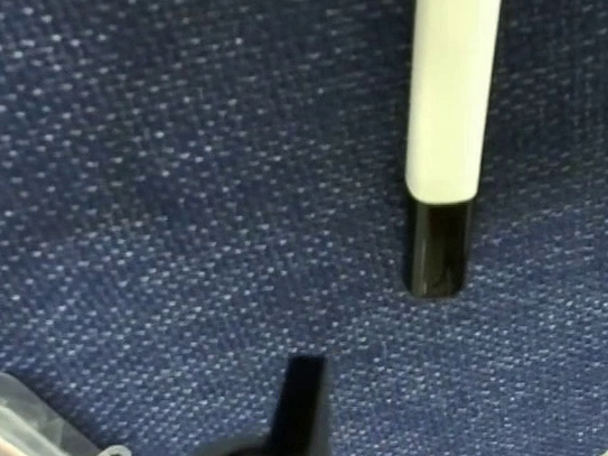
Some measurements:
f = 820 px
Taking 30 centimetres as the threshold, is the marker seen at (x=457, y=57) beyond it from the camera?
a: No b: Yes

a

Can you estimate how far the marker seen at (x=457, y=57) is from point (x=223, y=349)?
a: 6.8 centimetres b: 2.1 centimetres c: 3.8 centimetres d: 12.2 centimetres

d

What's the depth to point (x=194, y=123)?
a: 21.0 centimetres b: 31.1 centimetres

a

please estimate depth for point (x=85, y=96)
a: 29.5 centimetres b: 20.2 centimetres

b

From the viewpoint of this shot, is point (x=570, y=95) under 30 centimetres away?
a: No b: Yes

b

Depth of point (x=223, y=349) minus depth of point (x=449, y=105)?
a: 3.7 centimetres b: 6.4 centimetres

b

